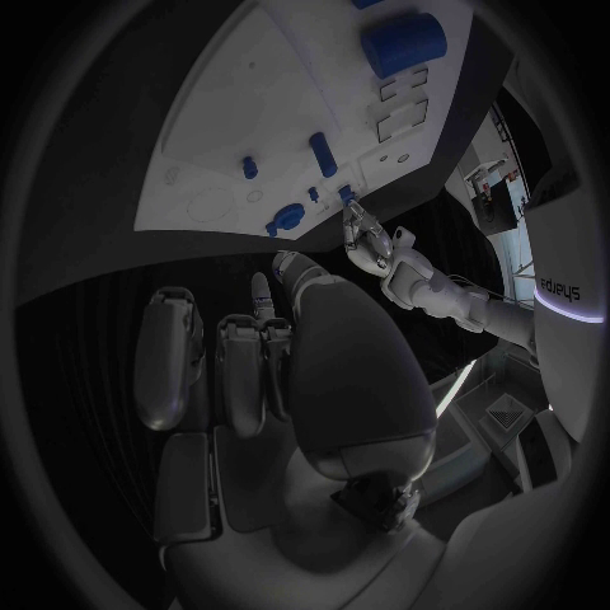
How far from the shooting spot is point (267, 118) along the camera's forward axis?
10.5 cm

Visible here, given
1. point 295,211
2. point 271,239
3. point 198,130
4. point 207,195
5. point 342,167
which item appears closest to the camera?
point 198,130

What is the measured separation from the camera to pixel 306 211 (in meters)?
0.334

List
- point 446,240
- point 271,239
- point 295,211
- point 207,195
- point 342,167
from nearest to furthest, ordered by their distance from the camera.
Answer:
point 207,195 < point 342,167 < point 295,211 < point 271,239 < point 446,240

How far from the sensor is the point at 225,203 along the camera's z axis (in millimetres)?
203

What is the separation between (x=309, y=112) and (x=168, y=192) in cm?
15.2

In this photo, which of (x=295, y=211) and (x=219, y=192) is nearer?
(x=219, y=192)

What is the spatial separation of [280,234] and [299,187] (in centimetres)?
16.7

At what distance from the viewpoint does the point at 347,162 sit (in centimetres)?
21.7

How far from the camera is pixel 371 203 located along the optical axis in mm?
441

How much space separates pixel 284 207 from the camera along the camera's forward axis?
0.929 ft

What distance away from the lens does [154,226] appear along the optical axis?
0.160 m

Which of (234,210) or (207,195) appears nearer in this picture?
(207,195)

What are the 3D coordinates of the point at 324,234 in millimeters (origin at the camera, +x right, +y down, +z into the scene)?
(80, -189, 554)

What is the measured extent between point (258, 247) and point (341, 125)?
0.312 metres

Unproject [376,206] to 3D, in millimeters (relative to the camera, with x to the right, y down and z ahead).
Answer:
(239, -248, 476)

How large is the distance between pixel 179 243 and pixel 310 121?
0.779ft

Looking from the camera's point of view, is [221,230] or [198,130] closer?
[198,130]

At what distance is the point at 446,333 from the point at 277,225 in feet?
5.006

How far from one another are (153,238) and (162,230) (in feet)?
0.063

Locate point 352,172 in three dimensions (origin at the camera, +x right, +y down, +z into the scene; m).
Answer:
(0.086, -0.177, 0.247)

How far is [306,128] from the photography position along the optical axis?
13.0 cm

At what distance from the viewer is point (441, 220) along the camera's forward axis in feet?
3.422
